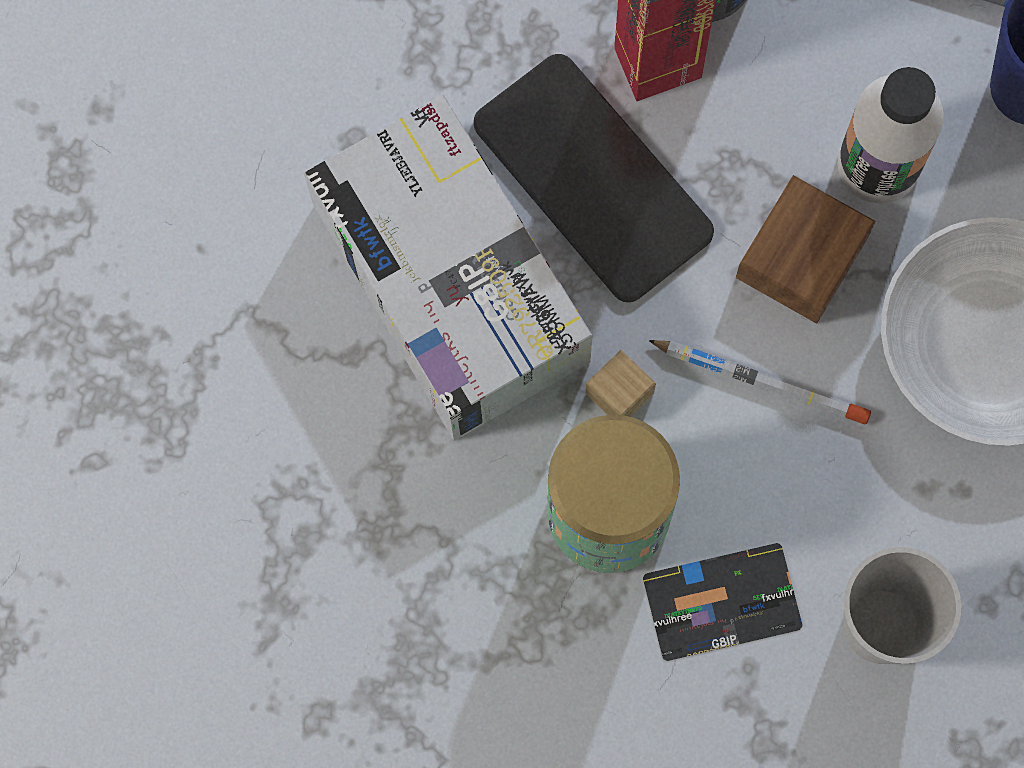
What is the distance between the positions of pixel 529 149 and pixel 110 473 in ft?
1.072

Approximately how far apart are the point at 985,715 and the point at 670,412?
26.0 cm

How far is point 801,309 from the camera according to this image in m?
1.446

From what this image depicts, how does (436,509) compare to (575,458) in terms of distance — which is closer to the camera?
(575,458)

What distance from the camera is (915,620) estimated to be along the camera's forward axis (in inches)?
55.44

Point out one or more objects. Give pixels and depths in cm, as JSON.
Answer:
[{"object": "cup", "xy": [900, 607], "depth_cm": 141.0}, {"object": "cube", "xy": [620, 386], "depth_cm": 141.8}]

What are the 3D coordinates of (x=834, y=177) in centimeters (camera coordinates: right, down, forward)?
(20.1, -12.9, 147.9)

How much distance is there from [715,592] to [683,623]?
0.027 meters

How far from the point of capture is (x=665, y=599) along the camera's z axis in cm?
141.6

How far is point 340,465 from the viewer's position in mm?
1439

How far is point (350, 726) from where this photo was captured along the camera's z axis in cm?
140.2

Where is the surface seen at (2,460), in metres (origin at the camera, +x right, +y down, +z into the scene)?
(-0.310, 0.047, 1.442)

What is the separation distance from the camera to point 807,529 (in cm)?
142.6

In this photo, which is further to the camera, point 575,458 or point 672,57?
point 672,57

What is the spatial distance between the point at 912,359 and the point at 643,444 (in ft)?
0.685

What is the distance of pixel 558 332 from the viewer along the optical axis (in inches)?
54.66

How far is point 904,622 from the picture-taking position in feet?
4.620
